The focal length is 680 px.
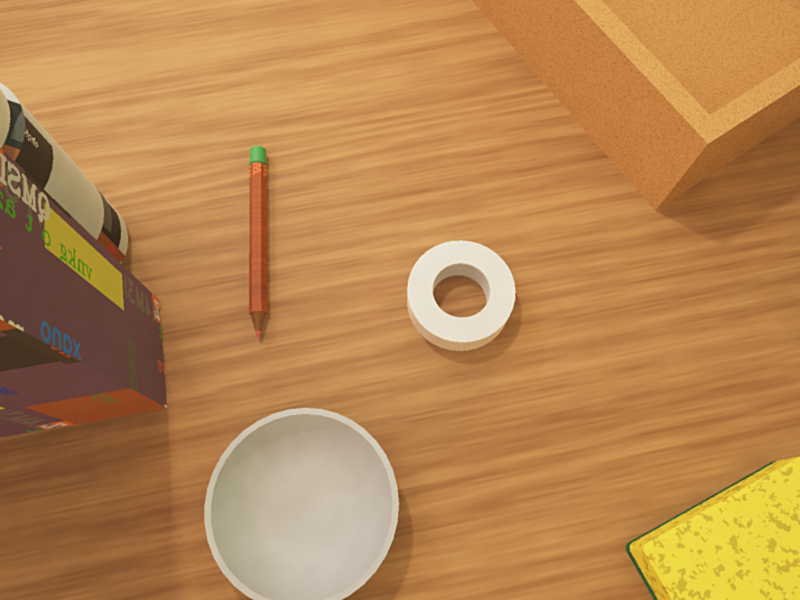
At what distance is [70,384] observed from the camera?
0.981 feet

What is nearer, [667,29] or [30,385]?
[30,385]

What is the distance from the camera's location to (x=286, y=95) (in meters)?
0.439

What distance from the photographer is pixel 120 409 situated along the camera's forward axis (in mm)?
357

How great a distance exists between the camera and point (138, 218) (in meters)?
0.411

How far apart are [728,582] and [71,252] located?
12.86 inches

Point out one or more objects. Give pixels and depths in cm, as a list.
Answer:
- pencil (258, 236): 39.6 cm

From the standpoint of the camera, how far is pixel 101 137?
0.429 metres

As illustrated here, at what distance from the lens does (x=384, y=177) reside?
41.9 cm

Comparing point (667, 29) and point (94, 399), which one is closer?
point (94, 399)

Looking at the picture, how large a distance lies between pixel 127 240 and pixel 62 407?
4.32 inches

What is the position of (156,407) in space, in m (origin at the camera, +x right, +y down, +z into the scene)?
(-0.131, 0.058, 0.367)

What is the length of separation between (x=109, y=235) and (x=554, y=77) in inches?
11.09

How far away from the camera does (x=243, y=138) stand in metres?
0.429

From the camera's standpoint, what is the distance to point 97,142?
1.404 ft

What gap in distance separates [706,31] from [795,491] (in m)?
0.296

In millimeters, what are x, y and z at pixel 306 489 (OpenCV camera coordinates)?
(-49, 99, 355)

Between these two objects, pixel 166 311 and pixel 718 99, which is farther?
pixel 718 99
